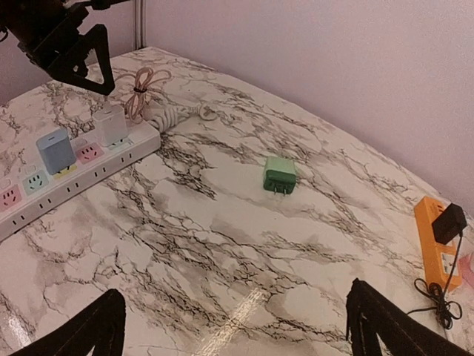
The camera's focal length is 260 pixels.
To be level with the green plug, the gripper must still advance 0.237 metres.
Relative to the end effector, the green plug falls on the right.
